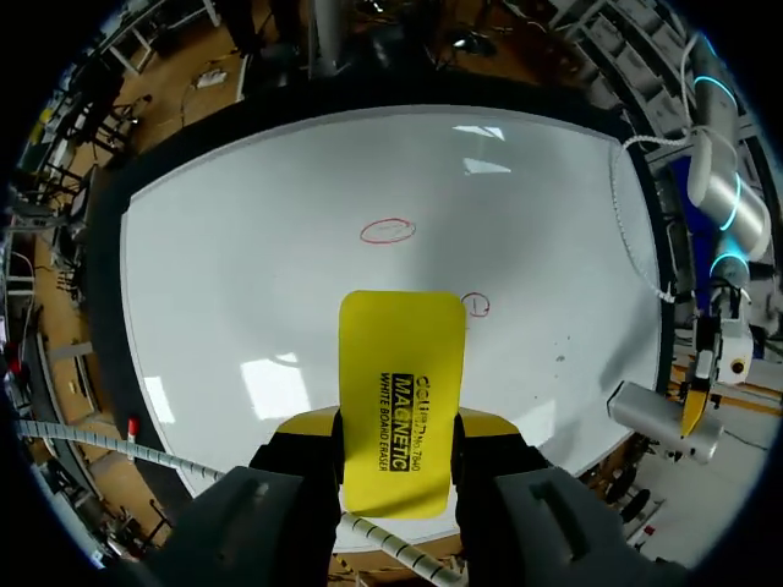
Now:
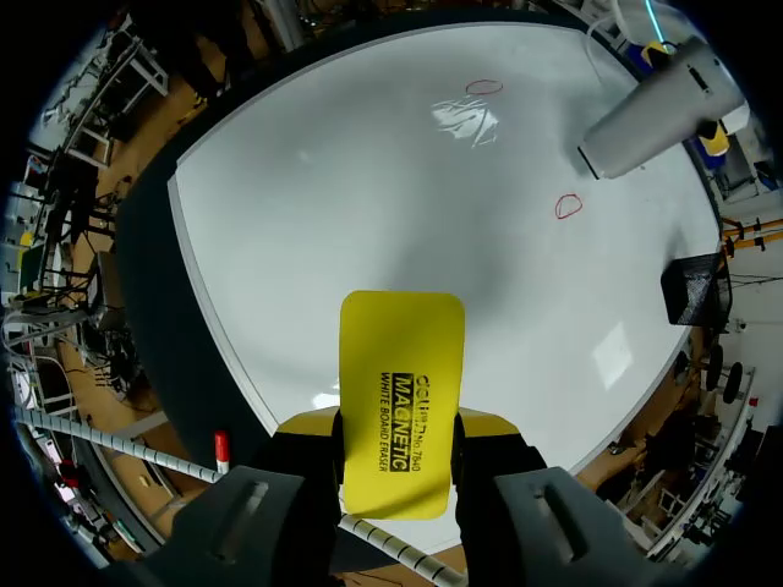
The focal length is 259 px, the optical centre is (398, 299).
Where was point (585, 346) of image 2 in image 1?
hidden
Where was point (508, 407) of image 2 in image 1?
hidden
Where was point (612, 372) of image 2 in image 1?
hidden
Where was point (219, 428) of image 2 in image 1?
[134, 416]
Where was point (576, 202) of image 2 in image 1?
hidden
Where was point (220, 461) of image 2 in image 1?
[132, 435]
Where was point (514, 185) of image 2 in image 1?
hidden
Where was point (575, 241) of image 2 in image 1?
hidden
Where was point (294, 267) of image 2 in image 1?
[179, 356]
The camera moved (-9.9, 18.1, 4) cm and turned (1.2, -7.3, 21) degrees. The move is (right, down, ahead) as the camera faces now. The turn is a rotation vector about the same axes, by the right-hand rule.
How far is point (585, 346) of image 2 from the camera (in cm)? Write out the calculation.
In image 1: hidden, so can't triangulate
Depth: about 19.8 cm
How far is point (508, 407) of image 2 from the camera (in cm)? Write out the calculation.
In image 1: hidden, so can't triangulate
Depth: about 19.8 cm
